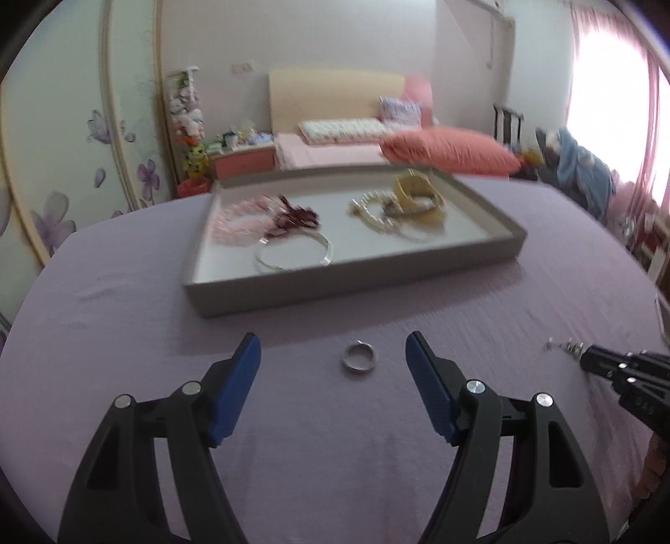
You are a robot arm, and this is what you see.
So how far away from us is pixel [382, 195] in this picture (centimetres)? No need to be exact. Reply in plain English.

The depth of pixel [382, 195] is 32 cm.

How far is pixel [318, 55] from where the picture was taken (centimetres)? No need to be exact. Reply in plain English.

From the viewpoint of this photo, pixel [318, 55] is 151 cm away.

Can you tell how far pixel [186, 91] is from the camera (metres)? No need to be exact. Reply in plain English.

The range from the camera to pixel [186, 91] is 1.27 m.

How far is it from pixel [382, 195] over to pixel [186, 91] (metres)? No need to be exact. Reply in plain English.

Taking depth into account, pixel [382, 195] and pixel [186, 91] are 1.89 m apart.

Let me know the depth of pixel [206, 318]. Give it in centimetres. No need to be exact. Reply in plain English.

The depth of pixel [206, 318] is 18 cm.

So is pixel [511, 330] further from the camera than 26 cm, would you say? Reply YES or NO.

NO

